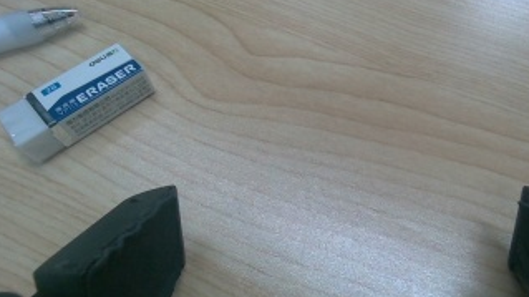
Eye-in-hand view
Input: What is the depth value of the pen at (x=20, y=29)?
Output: It's 131 mm away.
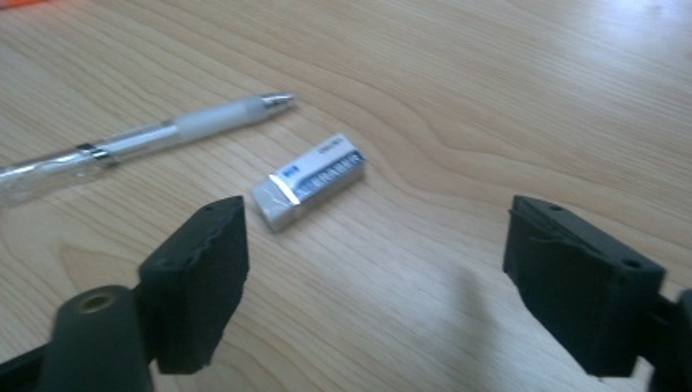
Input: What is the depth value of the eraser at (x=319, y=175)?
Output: It's 134 mm away.
